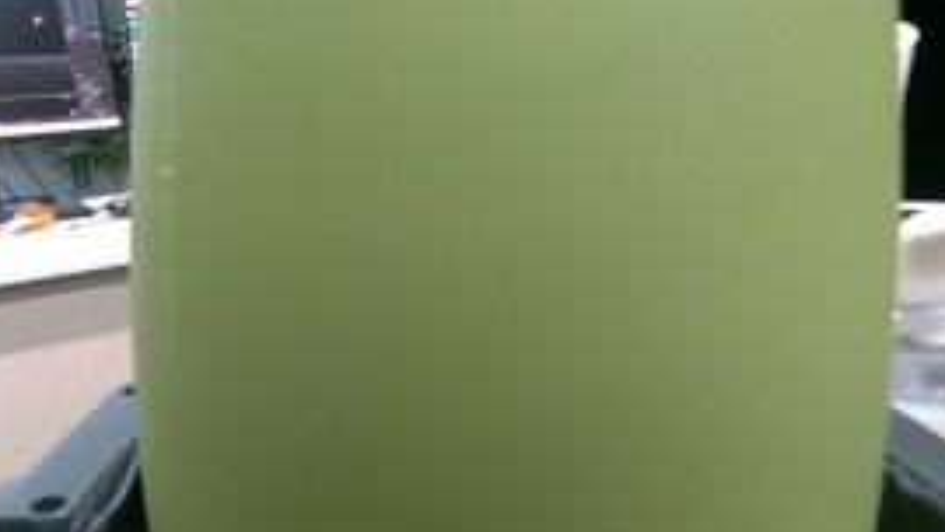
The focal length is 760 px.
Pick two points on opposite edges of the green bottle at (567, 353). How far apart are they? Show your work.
Real span ≈ 6.2 cm
Edges: (134, 353), (890, 353)
Apparent span = 890 - 134 = 756 px
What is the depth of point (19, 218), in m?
1.393
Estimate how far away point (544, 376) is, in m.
0.053
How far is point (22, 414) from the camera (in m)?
1.328
